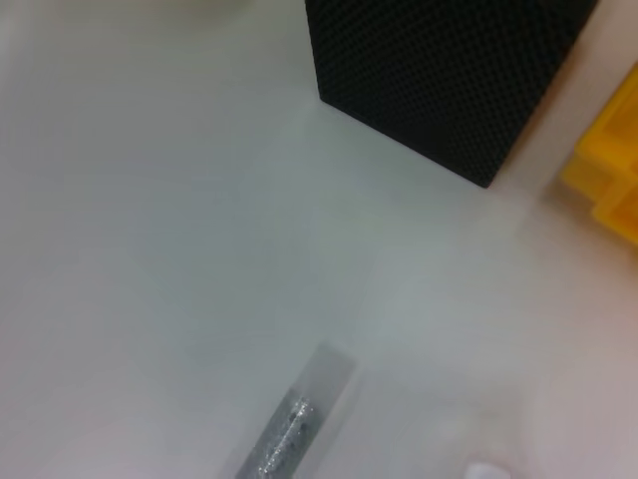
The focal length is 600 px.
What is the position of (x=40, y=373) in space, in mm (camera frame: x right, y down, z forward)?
(-99, 46, 211)

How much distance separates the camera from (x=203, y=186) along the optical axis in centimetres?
22.4

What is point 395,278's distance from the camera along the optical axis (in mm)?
210

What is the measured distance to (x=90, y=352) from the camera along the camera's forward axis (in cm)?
21.1

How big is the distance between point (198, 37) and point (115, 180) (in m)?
0.065

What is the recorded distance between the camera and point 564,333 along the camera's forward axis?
20.1cm

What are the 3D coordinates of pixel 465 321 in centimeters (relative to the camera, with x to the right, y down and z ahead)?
(4.7, 2.7, 20.4)

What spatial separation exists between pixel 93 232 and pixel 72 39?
8.2 cm

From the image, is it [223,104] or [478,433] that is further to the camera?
[223,104]

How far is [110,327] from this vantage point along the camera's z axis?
213 millimetres

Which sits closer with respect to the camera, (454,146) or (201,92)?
(454,146)

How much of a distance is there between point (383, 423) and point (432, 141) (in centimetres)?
9.5

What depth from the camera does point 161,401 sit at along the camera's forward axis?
0.205 meters

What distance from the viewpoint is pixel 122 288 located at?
0.709ft

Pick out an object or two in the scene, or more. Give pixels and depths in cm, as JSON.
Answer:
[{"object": "pen holder", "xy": [450, 69], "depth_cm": 16.1}, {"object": "glue stick", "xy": [289, 434], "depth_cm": 19.2}]

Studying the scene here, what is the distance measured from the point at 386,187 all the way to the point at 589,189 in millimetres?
69

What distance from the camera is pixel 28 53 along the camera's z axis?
243 millimetres
